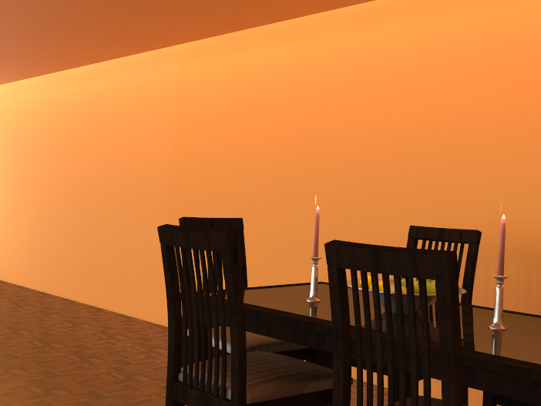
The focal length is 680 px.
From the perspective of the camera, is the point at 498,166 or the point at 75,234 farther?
the point at 75,234

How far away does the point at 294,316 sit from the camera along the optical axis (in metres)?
1.78

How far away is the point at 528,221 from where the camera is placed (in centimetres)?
282

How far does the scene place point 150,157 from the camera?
4687 millimetres

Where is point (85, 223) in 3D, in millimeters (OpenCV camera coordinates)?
(-1444, 162, 5281)

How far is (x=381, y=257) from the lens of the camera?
1.28 m

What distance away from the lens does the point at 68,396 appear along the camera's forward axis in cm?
286

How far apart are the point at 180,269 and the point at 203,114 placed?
8.61 feet

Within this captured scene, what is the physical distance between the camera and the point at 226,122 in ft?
13.6

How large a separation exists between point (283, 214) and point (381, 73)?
0.94m

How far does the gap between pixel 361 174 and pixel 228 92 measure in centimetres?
113

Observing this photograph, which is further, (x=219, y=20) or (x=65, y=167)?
(x=65, y=167)

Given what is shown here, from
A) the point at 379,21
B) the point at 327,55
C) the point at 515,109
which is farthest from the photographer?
the point at 327,55

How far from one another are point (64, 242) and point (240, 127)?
2.25 meters

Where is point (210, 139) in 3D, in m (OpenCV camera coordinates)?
(-0.38, -0.39, 4.24)

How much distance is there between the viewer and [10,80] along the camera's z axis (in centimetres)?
523

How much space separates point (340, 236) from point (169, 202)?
1464mm

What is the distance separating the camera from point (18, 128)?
20.2 ft

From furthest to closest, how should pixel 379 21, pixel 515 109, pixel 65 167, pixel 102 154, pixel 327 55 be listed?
pixel 65 167 > pixel 102 154 > pixel 327 55 > pixel 379 21 > pixel 515 109

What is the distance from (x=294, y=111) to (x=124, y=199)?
1719 millimetres

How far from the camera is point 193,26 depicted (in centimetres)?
339

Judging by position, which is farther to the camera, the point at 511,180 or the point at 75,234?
the point at 75,234

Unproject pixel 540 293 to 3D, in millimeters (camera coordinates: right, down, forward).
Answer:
(1076, 364, 2775)
